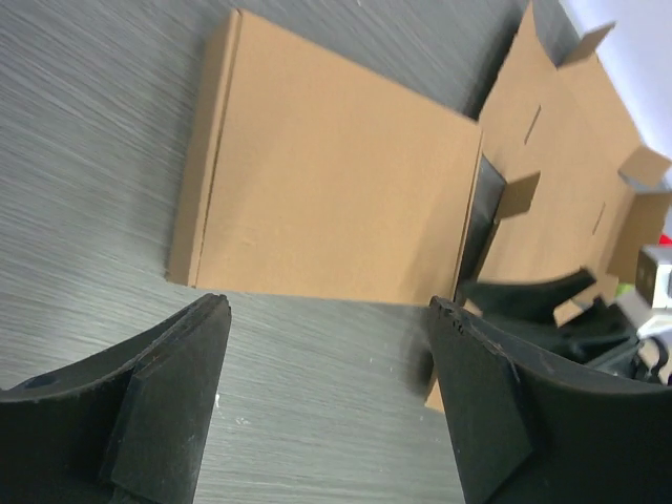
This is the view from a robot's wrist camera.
**Question:** What is the depth value of the cardboard at x=330, y=177?
**Answer:** Maybe 0.311 m.

